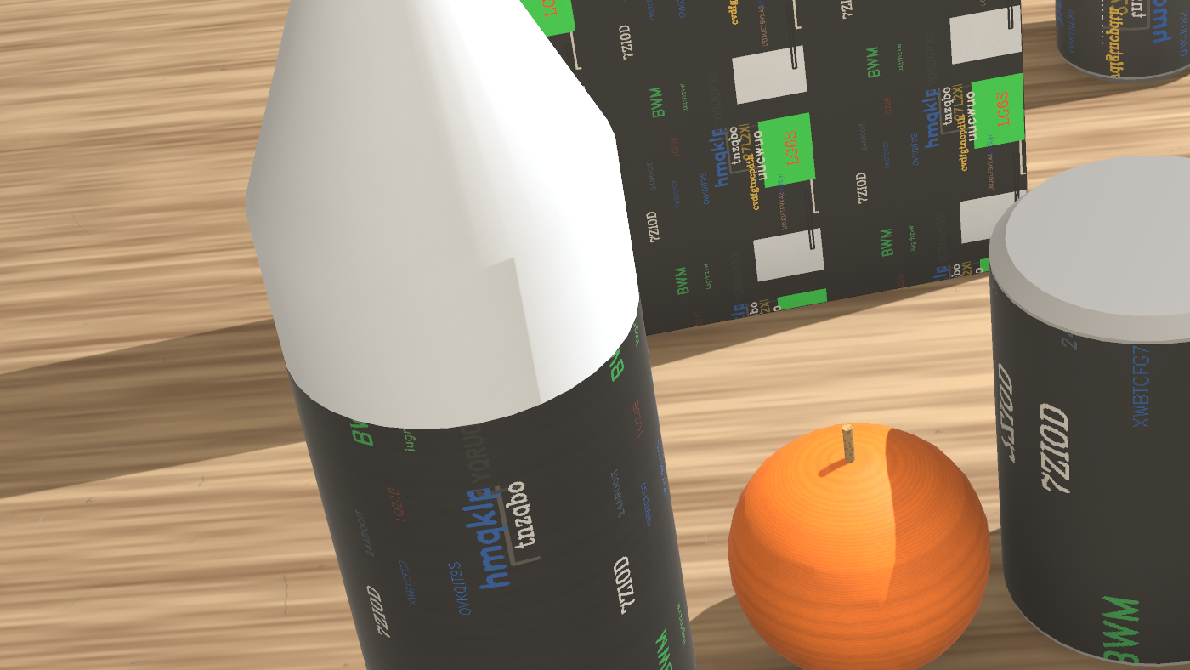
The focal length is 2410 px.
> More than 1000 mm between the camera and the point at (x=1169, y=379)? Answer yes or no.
No.
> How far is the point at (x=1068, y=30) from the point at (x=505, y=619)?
Roughly 398 mm.
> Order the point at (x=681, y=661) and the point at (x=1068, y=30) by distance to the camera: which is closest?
The point at (x=681, y=661).
